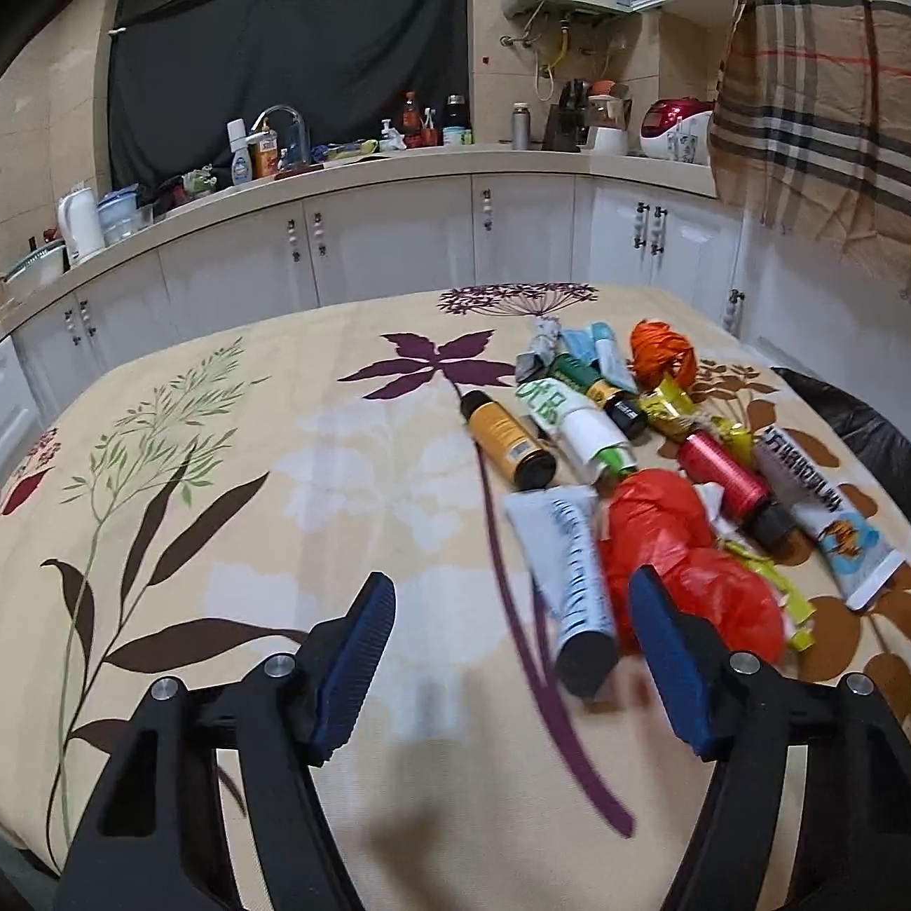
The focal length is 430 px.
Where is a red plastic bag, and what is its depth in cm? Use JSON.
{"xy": [673, 554], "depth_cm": 12.9}
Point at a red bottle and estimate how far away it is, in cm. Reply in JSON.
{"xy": [729, 477], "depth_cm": 18.6}
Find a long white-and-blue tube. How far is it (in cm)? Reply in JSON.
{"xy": [817, 505], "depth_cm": 16.7}
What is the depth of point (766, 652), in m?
0.112
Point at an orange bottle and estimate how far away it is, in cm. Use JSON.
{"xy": [505, 442], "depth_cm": 20.5}
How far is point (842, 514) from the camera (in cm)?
15.5
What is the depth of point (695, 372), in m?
0.268
